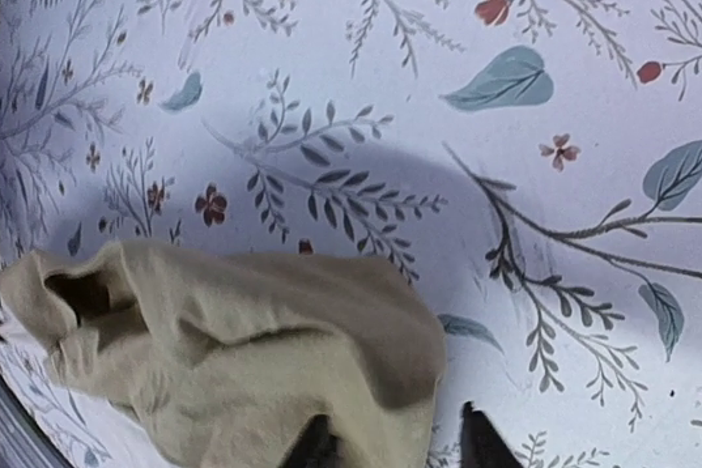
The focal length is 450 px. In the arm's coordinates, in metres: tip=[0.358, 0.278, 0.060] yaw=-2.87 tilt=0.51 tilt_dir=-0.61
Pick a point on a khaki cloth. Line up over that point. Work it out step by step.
Khaki cloth: at (366, 351)
Where the gripper would land: (419, 401)
Gap right in the image ≈ -0.011 m
Gap up in the image ≈ 0.017 m
Image right, in the arm's axes = (cos(yaw), sin(yaw)) = (cos(-2.87), sin(-2.87)) = (-0.963, -0.268)
Image up, in the arm's axes = (-sin(yaw), cos(yaw)) = (0.268, -0.963)
Move = gap right · image right + gap up · image up = -0.011 · (-0.963, -0.268) + 0.017 · (0.268, -0.963) = (0.015, -0.013) m
Goal = tip + move = (0.358, 0.278) + (0.015, -0.013) = (0.373, 0.265) m
Length of the move = √(0.015² + (-0.013)²) = 0.01985 m
Lined up to begin with (within 0.02 m)? 0.01985 < 0.02, so yes
